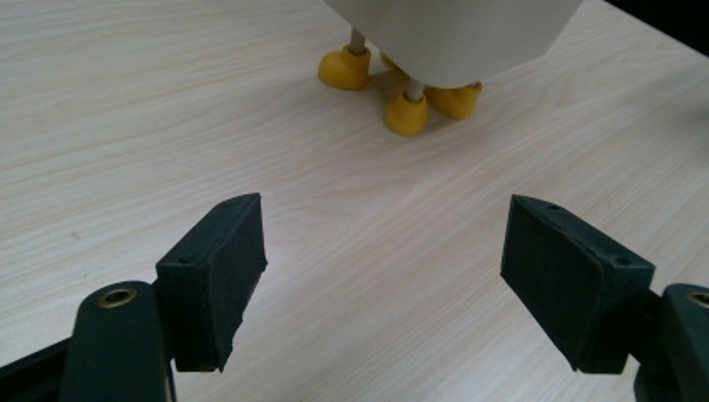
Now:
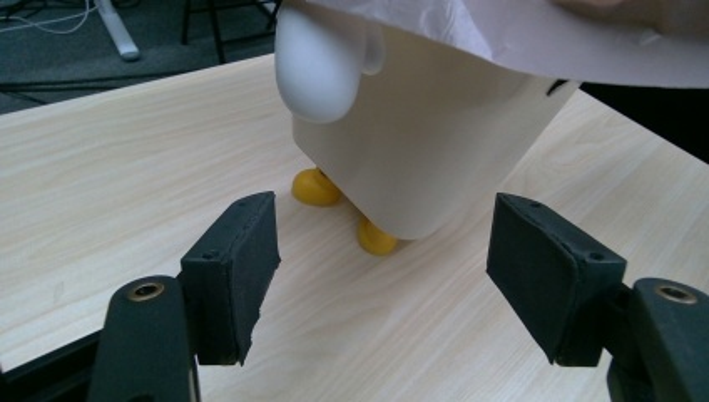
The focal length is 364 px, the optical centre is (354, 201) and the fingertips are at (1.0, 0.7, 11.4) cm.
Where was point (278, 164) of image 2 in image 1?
[304, 52]
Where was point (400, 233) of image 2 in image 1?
[429, 79]
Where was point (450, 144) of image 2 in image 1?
out of view
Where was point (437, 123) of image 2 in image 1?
out of view
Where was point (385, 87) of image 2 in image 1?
out of view
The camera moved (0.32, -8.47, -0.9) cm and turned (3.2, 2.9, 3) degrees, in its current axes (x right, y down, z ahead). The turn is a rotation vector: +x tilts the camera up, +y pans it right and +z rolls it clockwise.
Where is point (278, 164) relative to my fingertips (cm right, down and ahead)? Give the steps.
Same point in image 1: (304, 52)
Lens distortion: small
With the camera's turn undone = (304, 52) rotated by (-3.2, -2.9, -3) degrees = (279, 77)
Shift in y = 77 − 164 = -87 px
Pixels from centre = 77 − 201 = -124 px
Depth = (focal length × move down − pixels from centre × move ahead) ÷ shift = (364 × (-8.47) − (-124) × (-0.9)) ÷ (-87) = (-3083.08 − 111.6) ÷ (-87) = -3194.68 ÷ (-87) = 36.7 cm
Right of the camera = (x − centre x) × depth ÷ focal length = (278 − 354) × 36.7 ÷ 364 = -7.7 cm
Down from the camera = (y − centre y) × depth ÷ focal length = (164 − 201) × 36.7 ÷ 364 = -3.7 cm
Offset = (right, down, depth) − fingertips = (-7.7, -3.7, 36.7) − (1.0, 0.7, 11.4) = (-8.7, -4.4, 25.3) cm
If I closed now, would that point be between the fingertips? no
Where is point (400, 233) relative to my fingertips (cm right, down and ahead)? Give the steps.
Same point in image 1: (429, 79)
Lens distortion: small
With the camera's turn undone = (429, 79) rotated by (-3.2, -2.9, -3) degrees = (403, 99)
Shift in y = 99 − 233 = -134 px
Pixels from centre = 99 − 201 = -102 px
Depth = (focal length × move down − pixels from centre × move ahead) ÷ shift = (364 × (-8.47) − (-102) × (-0.9)) ÷ (-134) = (-3083.08 − 91.8) ÷ (-134) = -3174.88 ÷ (-134) = 23.7 cm
Right of the camera = (x − centre x) × depth ÷ focal length = (400 − 354) × 23.7 ÷ 364 = 3.0 cm
Down from the camera = (y − centre y) × depth ÷ focal length = (233 − 201) × 23.7 ÷ 364 = 2.1 cm
Offset = (right, down, depth) − fingertips = (3.0, 2.1, 23.7) − (1.0, 0.7, 11.4) = (2.0, 1.4, 12.3) cm
If I closed now, would that point be between the fingertips? no
